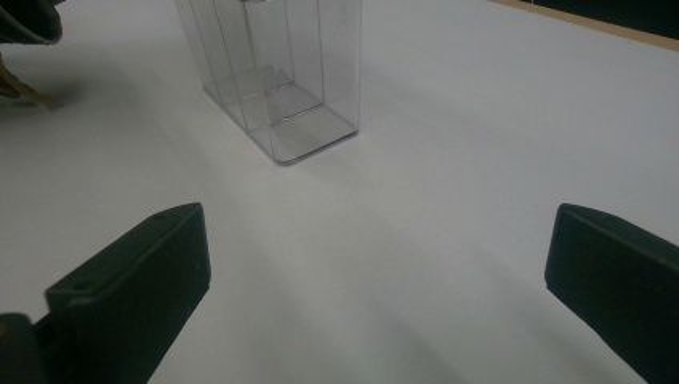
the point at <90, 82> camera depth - 28.0 cm
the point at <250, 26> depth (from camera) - 15.0 cm
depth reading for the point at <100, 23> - 38.2 cm
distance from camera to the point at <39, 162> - 20.6 cm
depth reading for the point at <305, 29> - 16.5 cm
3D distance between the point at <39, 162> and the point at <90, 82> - 10.5 cm
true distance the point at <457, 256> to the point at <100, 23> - 44.6 cm
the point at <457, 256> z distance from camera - 15.3 cm
